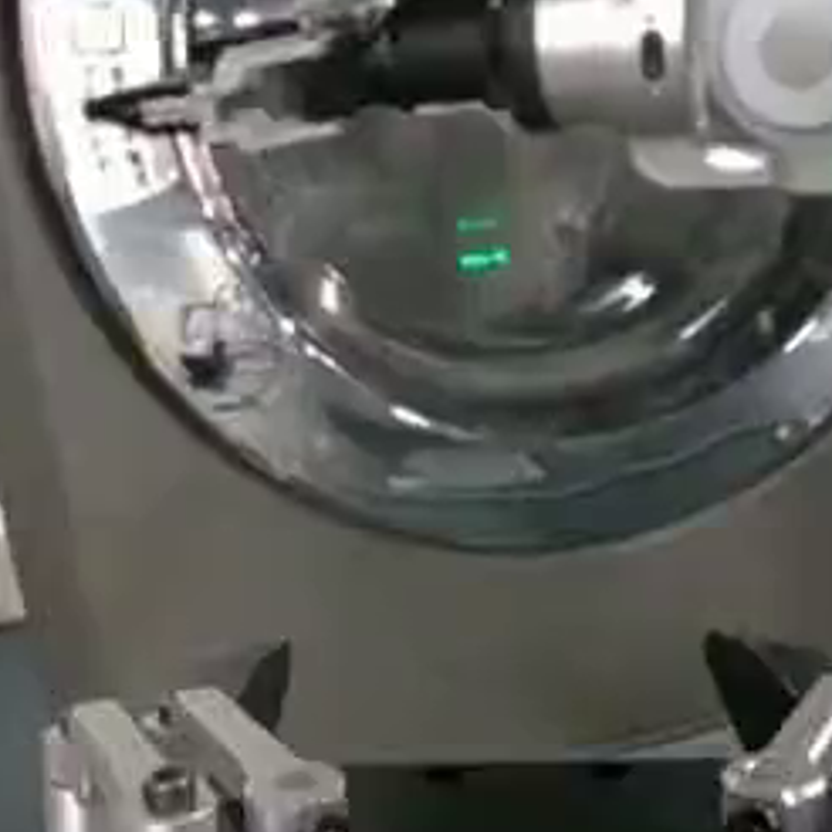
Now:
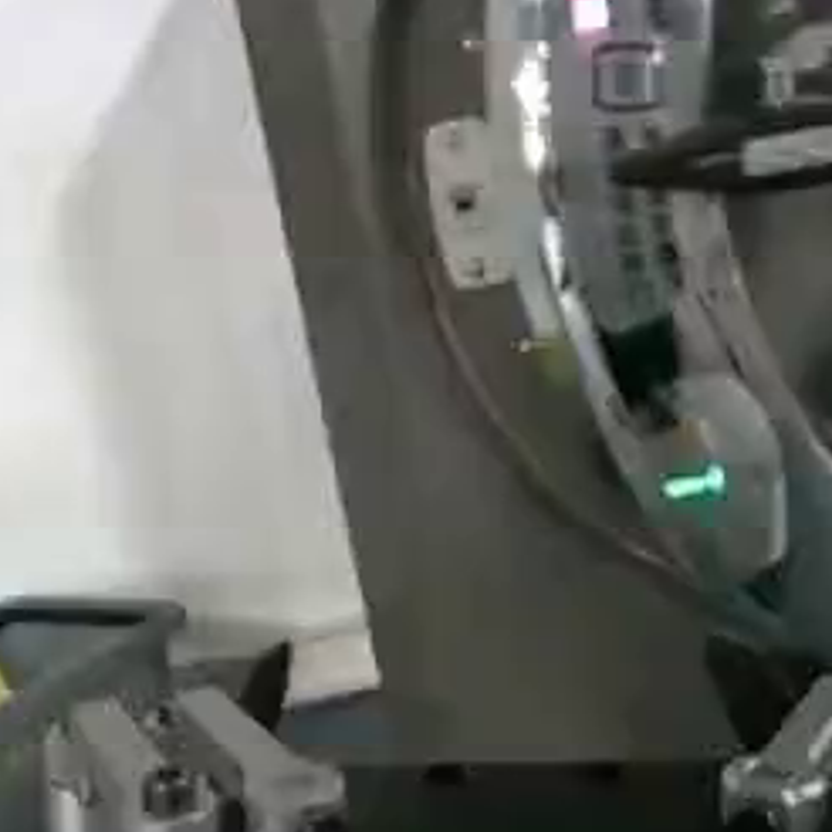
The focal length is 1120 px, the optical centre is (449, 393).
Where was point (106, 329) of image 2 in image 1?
out of view
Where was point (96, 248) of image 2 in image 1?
out of view
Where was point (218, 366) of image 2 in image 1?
out of view
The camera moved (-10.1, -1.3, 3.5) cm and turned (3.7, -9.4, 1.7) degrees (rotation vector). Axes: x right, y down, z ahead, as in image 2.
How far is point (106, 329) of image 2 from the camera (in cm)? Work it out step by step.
Same point in image 1: out of view, so can't triangulate
Depth: about 135.4 cm
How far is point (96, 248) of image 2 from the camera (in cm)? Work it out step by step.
Same point in image 1: out of view, so can't triangulate
Depth: about 133.5 cm
